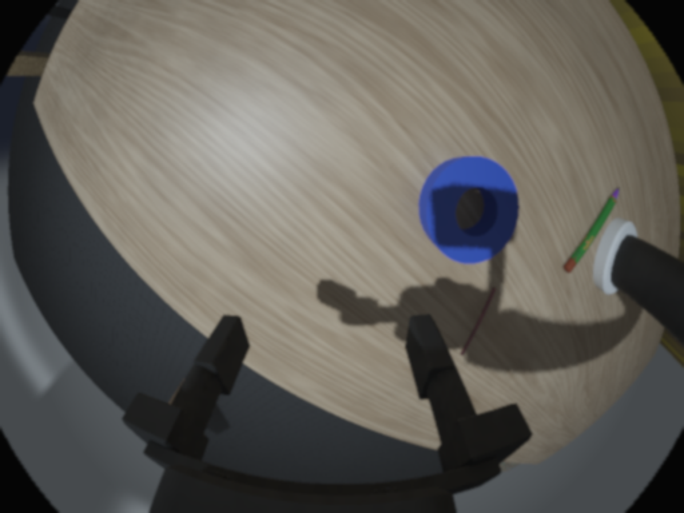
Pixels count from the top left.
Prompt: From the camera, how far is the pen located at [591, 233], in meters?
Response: Looks like 0.137 meters.

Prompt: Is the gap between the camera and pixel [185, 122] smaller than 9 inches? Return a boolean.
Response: true

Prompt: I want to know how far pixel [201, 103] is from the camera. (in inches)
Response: Maybe 5.0 inches.

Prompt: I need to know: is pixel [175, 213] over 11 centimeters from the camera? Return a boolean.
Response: true

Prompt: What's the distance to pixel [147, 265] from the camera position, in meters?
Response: The camera is 0.178 meters from pixel [147, 265].

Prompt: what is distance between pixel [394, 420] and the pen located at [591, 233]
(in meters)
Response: Roughly 0.304 meters in a straight line.

